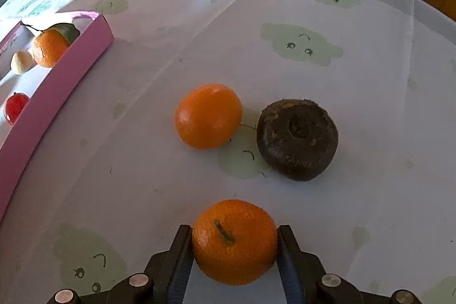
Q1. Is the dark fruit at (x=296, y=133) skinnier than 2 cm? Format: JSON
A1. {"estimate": false}

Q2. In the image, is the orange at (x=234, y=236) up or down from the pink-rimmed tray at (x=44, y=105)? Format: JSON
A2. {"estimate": "down"}

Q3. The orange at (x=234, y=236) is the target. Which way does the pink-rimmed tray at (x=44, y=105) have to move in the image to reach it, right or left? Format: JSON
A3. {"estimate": "right"}

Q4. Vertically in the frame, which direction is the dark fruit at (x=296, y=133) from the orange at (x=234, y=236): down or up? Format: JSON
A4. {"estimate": "up"}

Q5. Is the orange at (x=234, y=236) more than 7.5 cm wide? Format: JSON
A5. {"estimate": false}

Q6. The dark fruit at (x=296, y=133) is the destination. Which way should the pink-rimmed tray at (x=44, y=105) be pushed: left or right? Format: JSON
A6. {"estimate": "right"}

